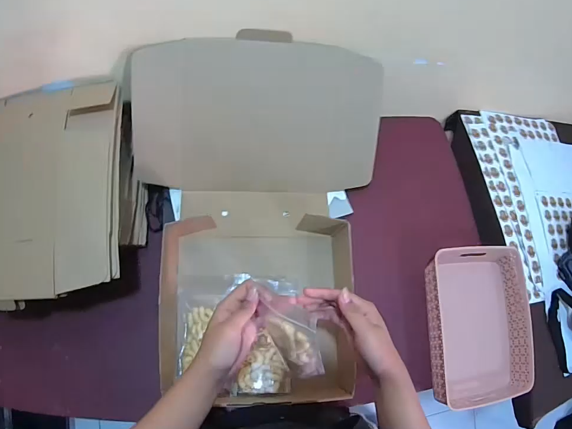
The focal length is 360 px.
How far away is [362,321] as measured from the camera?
1.329 ft

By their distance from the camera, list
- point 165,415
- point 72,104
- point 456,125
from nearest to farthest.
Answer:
point 165,415, point 72,104, point 456,125

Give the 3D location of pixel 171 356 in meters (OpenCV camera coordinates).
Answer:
(-0.194, 0.241, 0.560)

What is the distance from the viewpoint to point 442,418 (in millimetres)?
1271

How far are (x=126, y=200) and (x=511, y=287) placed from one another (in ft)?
2.771

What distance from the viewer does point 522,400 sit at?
59.9 cm

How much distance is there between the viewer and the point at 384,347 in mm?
403

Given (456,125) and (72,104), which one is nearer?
(72,104)

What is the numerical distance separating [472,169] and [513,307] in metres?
0.363

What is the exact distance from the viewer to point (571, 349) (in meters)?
0.613

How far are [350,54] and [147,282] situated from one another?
60.4 centimetres

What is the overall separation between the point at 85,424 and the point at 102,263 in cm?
112.1

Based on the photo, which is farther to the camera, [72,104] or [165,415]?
[72,104]

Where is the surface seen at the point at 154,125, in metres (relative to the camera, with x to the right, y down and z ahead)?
(-0.260, -0.177, 0.674)

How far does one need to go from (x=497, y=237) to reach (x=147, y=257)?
786 mm

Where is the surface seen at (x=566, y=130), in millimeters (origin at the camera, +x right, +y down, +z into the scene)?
(938, -280, 915)

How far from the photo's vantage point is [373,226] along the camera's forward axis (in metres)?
0.772

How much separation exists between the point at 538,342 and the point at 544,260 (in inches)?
8.38

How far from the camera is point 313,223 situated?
66.7 centimetres

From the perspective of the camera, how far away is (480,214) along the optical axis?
828 millimetres

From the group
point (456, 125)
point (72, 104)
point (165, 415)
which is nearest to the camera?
point (165, 415)

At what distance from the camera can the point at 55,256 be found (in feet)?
1.617
